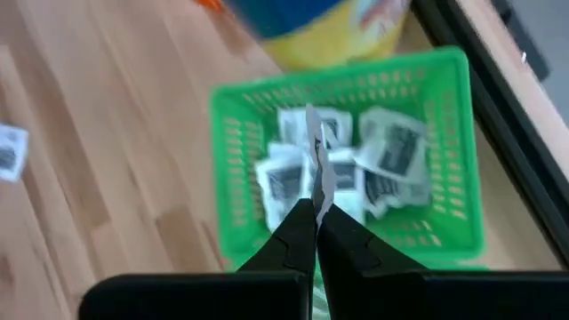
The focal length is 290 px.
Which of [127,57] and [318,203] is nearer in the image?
[318,203]

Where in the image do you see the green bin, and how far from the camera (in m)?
(449, 133), 0.170 m

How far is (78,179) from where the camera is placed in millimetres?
286

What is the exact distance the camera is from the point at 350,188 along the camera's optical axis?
0.201 m

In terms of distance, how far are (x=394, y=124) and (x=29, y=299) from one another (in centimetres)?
39.9

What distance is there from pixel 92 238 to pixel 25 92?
17.5cm

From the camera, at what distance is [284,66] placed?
0.609 feet

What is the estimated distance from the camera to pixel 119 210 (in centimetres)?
27.3

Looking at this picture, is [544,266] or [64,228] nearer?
[544,266]

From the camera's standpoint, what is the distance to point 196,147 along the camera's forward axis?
10.00 inches

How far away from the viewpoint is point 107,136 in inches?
10.93

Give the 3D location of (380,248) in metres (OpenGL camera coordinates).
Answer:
(0.021, -0.021, -0.067)

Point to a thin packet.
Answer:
(316,164)

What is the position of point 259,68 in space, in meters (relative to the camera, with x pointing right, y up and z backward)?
(-0.026, 0.075, -0.240)

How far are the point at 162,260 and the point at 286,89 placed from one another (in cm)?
19.4

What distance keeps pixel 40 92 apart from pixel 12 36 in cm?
7.3

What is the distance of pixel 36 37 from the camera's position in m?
0.300

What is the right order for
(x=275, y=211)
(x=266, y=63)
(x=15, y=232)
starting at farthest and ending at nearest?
1. (x=15, y=232)
2. (x=266, y=63)
3. (x=275, y=211)

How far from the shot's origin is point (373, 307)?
51 mm
